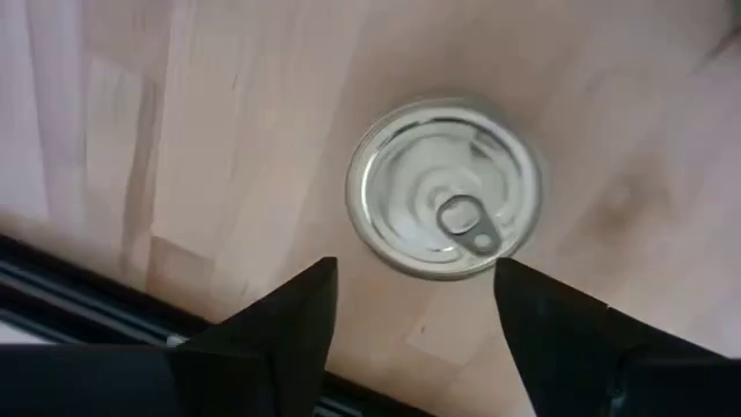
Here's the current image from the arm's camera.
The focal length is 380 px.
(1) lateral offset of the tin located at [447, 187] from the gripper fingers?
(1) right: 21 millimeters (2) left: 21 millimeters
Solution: (1)
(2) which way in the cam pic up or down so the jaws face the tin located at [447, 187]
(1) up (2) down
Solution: (1)
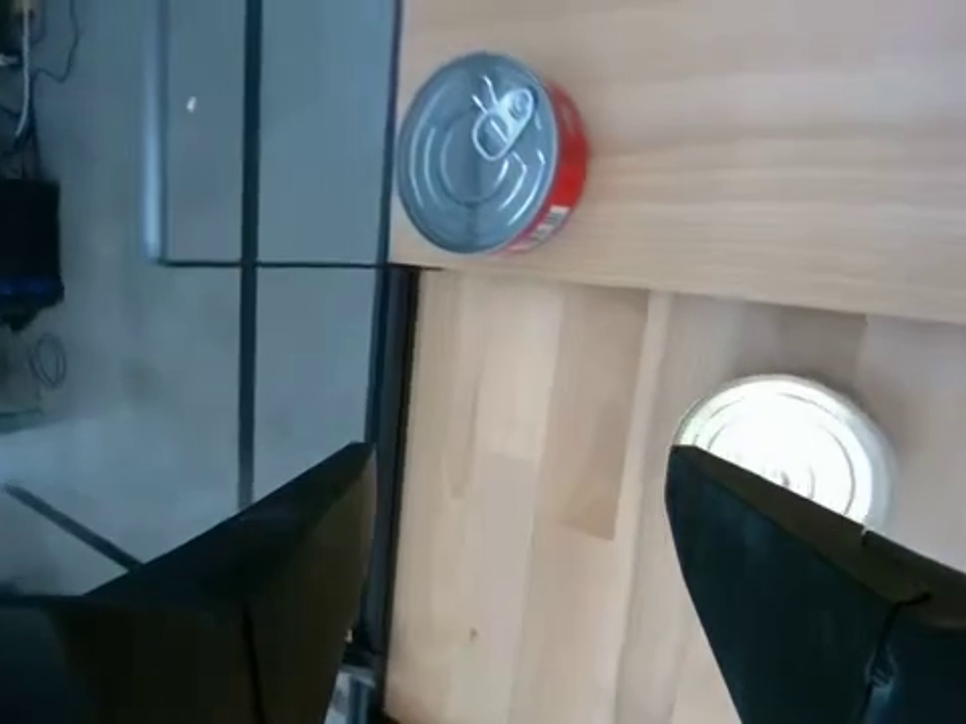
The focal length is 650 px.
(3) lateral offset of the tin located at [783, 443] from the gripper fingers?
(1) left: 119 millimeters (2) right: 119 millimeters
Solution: (2)
